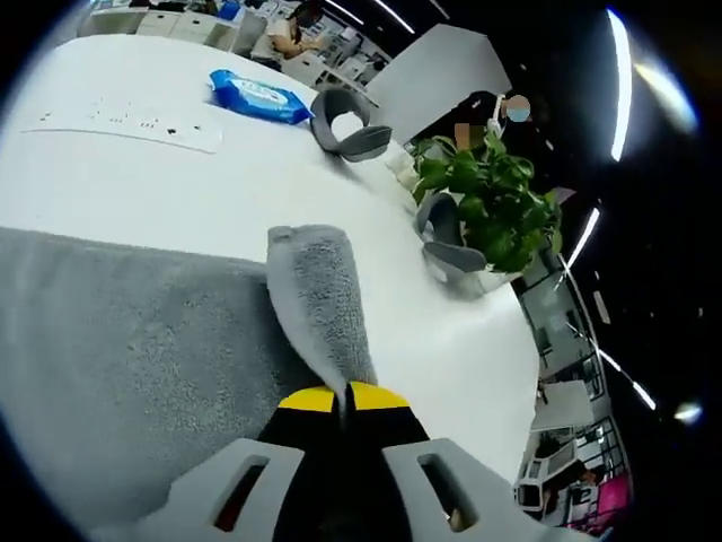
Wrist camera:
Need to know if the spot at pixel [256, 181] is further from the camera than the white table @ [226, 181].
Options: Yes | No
Yes
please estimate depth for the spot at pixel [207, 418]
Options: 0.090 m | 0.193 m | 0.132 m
0.090 m
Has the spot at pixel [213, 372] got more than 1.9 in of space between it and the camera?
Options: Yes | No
Yes
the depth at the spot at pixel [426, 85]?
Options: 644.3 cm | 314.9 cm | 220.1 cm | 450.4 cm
220.1 cm
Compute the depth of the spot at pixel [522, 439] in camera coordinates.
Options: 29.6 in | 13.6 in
13.6 in
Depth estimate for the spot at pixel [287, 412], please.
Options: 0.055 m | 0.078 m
0.078 m
